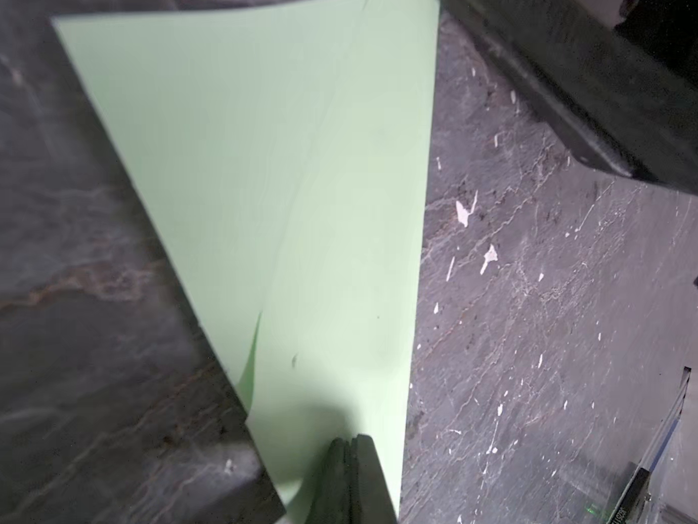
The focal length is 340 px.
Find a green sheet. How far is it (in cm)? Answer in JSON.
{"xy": [266, 112], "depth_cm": 6.6}
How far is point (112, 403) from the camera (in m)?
0.060
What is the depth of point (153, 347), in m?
0.062
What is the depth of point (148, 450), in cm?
6.6
